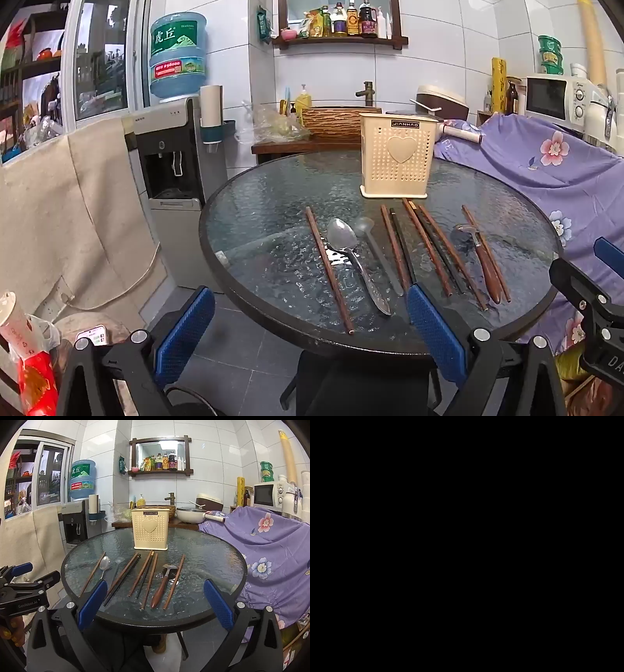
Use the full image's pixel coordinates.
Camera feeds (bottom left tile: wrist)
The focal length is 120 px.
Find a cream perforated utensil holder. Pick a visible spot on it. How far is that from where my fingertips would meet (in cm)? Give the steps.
Where the fingertips would meet: at (155, 577), depth ≈ 12.9 cm
Cream perforated utensil holder: at (150, 528), depth ≈ 44.0 cm
Ahead = object depth - fingertip depth = 44.0 - 12.9 = 31.1 cm
Right of the fingertips ≈ -1.7 cm
Down from the fingertips ≈ -9.7 cm
Straight-line distance = sqrt(ahead^2 + right^2 + down^2) = sqrt(31.1^2 + (-1.7)^2 + (-9.7)^2) = 32.6 cm
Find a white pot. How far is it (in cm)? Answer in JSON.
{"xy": [190, 515], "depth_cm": 94.0}
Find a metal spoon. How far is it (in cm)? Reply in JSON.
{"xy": [105, 563], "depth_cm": 33.6}
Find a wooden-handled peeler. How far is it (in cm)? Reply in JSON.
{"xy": [161, 590], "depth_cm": 23.6}
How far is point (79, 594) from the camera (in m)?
0.221
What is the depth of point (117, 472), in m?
1.034
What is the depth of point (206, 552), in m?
0.448
